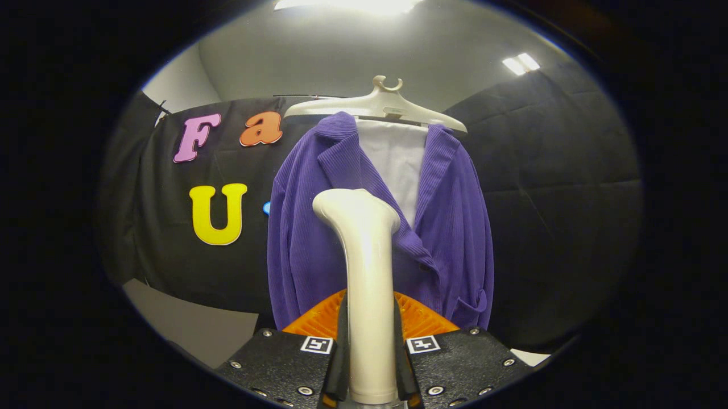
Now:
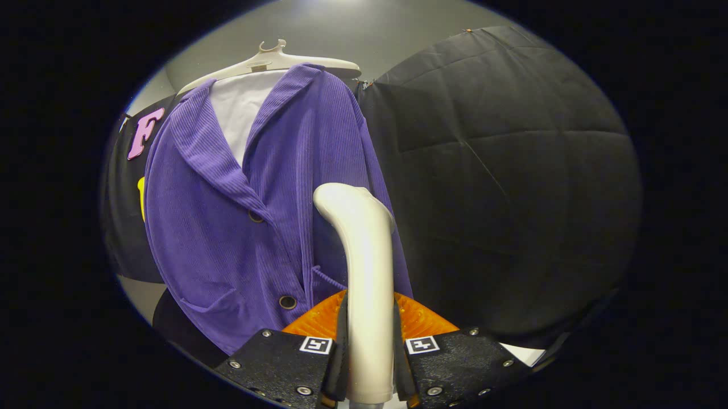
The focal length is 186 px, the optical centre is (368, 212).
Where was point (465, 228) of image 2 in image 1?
[515, 259]
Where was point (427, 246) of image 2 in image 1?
hidden
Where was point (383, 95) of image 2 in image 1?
hidden
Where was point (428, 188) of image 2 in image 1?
hidden
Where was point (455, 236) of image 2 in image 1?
[507, 265]
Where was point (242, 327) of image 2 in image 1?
hidden
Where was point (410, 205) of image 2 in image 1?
hidden
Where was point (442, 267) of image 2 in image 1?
hidden
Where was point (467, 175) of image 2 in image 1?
[522, 218]
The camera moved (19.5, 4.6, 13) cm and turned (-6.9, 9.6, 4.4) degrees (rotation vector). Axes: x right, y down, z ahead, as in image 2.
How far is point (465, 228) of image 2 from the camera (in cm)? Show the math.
Same point in image 1: (515, 259)
Lens distortion: too large to triangulate
Depth by eye ≈ 53.7 cm
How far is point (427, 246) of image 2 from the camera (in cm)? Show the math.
Same point in image 1: hidden, so can't triangulate
Depth by eye ≈ 68.2 cm
